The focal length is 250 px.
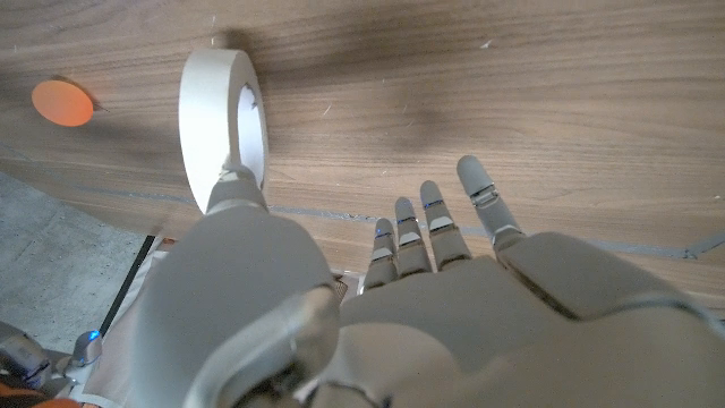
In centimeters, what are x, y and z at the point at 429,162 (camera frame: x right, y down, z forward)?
(7.2, -4.3, 24.8)

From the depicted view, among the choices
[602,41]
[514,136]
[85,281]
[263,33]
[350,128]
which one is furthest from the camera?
[85,281]

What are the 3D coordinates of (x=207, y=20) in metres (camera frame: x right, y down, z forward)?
(-0.107, -0.126, 0.182)

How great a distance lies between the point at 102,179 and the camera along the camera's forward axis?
49.2 centimetres

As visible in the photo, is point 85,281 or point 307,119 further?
point 85,281

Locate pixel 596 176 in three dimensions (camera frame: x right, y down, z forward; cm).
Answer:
(20.4, -2.7, 21.4)

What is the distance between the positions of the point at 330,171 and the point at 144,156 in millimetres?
298

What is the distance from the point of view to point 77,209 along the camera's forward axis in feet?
2.392

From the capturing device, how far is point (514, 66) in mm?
160

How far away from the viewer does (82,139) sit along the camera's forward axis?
0.376 metres

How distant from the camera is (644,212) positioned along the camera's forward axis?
0.774 feet

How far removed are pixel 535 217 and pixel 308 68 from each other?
271mm

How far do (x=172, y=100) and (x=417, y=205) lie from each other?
0.288 meters

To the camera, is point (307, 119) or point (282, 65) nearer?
point (282, 65)

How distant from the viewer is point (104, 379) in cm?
65.6

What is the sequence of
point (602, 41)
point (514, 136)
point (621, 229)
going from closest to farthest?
point (602, 41) < point (514, 136) < point (621, 229)

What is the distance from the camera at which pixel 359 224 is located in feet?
1.300

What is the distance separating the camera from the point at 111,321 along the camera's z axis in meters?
0.732

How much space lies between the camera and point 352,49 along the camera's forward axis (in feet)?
0.575

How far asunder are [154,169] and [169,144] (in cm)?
10.5

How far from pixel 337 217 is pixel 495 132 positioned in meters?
0.246

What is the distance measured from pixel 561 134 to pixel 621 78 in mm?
44

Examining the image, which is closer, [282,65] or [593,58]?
[593,58]
